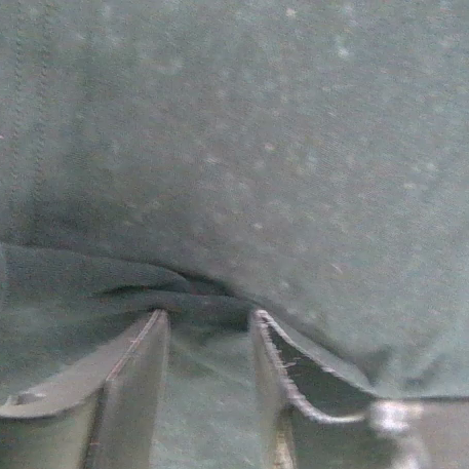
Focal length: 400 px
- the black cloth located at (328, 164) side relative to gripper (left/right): right
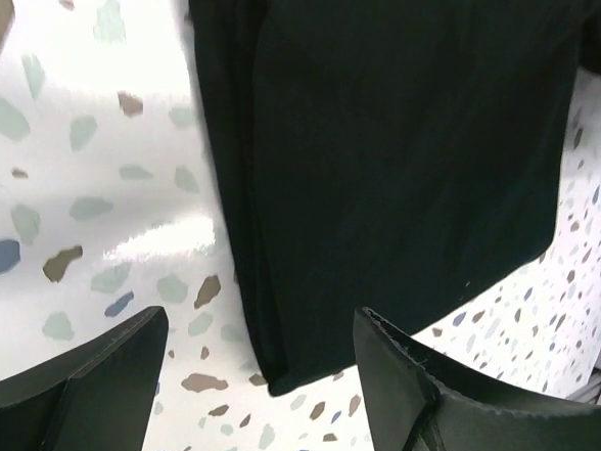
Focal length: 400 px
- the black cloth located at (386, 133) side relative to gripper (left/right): right
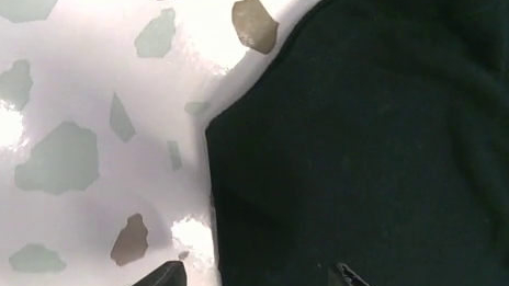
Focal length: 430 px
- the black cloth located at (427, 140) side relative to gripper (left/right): right
